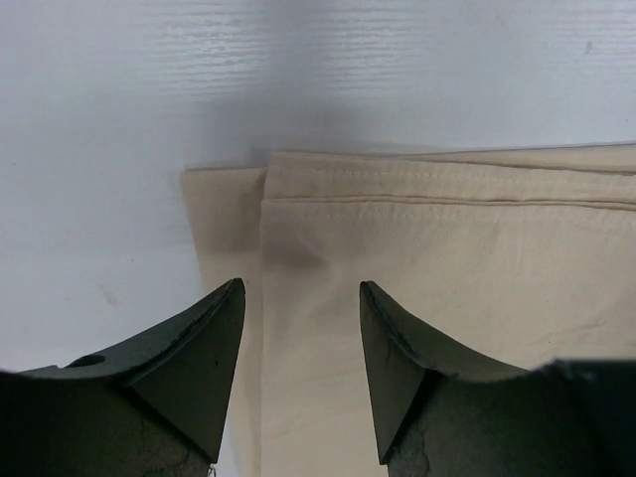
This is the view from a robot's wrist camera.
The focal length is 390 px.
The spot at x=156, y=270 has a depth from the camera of 7 in.
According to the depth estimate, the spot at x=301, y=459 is 10 in from the camera.
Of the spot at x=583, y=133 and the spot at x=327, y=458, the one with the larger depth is the spot at x=327, y=458.
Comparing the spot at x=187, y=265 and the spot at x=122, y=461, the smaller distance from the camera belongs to the spot at x=122, y=461.
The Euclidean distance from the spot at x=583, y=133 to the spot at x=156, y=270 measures 7 in.
